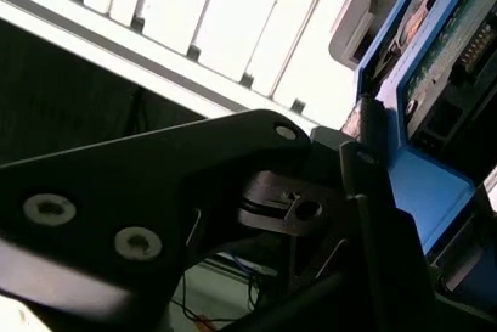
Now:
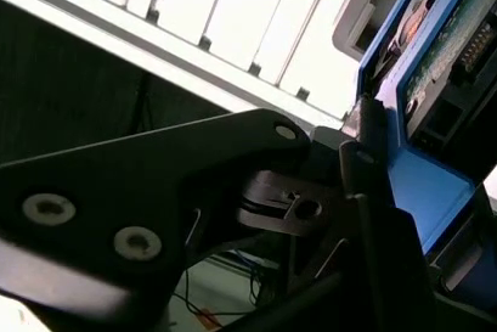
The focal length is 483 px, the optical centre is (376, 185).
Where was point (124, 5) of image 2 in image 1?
[107, 12]
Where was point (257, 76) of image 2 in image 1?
[249, 87]
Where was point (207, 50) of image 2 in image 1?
[195, 60]
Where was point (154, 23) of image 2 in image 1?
[139, 32]
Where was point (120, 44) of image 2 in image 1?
[104, 53]
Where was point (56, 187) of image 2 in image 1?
on the gripper
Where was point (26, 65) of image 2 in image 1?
[20, 68]
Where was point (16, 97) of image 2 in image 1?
[10, 101]
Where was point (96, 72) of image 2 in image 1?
[91, 75]
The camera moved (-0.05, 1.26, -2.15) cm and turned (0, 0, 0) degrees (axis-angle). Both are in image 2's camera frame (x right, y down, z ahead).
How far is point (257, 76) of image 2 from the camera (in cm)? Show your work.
In image 1: (249, 87)
Lens distortion: small
With the camera's turn undone = (249, 87) rotated by (0, 0, 0) degrees = (249, 87)
Disparity in y = 87 - 76 = 11 px
Pixels from centre = 87 - 185 = -98 px
Depth = (focal length × move down - pixels from centre × move ahead) / disparity = (483 × 1.26 - (-98) × (-2.15)) / 11 = (608.58 - 210.7) / 11 = 397.88 / 11 = 36.2 cm
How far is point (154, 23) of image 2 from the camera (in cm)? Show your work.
In image 1: (139, 32)
Lens distortion: small
With the camera's turn undone = (139, 32) rotated by (0, 0, 0) degrees = (139, 32)
Disparity in x = 139 - 154 = -15 px
Pixels from centre = 139 - 376 = -237 px
Depth = (focal length × move right - pixels from centre × move ahead) / disparity = (483 × (-0.05) - (-237) × (-2.15)) / (-15) = (-24.15 - 509.55) / (-15) = -533.7 / (-15) = 35.6 cm
